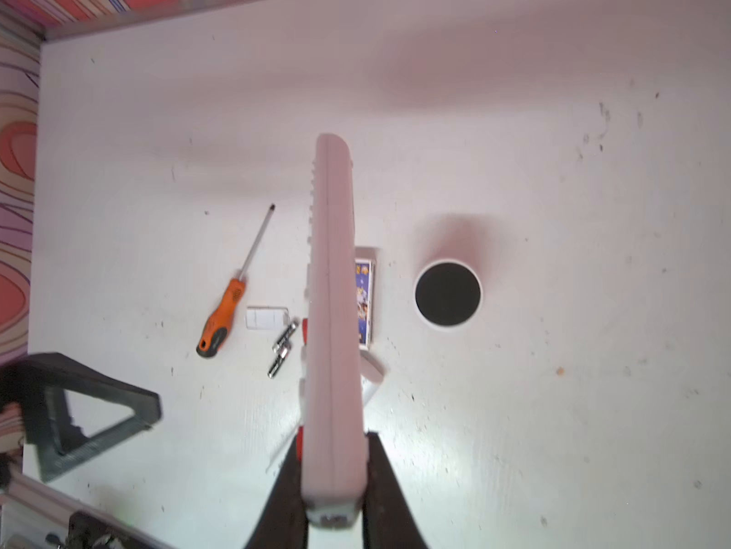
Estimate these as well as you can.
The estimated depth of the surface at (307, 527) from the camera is 3 inches.
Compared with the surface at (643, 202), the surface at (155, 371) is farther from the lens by 5 inches.
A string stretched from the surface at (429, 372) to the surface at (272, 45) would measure 16 inches.
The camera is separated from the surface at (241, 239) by 15 inches.
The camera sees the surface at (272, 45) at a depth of 15 inches.
